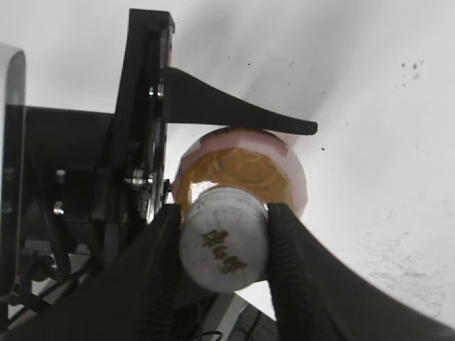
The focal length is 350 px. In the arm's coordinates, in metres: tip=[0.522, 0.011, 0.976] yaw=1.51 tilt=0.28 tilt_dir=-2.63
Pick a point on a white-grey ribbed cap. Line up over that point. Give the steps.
White-grey ribbed cap: pixel (224, 245)
Where the gripper would land: (226, 230)
Gap right in the image ≈ 0.002 m
Gap up in the image ≈ 0.002 m
Image right, in the arm's axes = (cos(yaw), sin(yaw)) = (cos(1.51), sin(1.51)) = (0.061, 0.998)
Image up, in the arm's axes = (-sin(yaw), cos(yaw)) = (-0.998, 0.061)
Move = gap right × image right + gap up × image up = 0.002 × (0.061, 0.998) + 0.002 × (-0.998, 0.061) = (-0.002, 0.002) m
New position = tip + move = (0.522, 0.011) + (-0.002, 0.002) = (0.520, 0.013) m
Length of the move = √((-0.002)² + 0.002²) = 0.003 m
Already lined up (within 0.02 m)? 0.003 < 0.02, so yes
